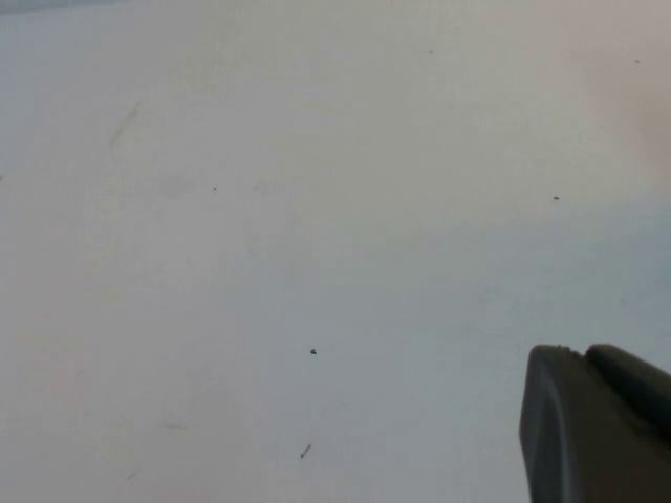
### Roughly how much farther back than the point at x=268, y=432 is the point at x=343, y=306?
About 3.6 cm

### How far does the camera sit from the point at x=68, y=261?
About 31.8 cm

### Which is the far one, the point at x=79, y=250 or the point at x=35, y=145?
The point at x=35, y=145

### Can you tell how far the point at x=104, y=163 is from the camera?
About 36.9 cm

### Can you estimate how far the point at x=35, y=145 is from the point at x=104, y=163?
About 5.6 cm

### How far is the point at x=474, y=134 from where the picture was taken?
About 34.2 cm

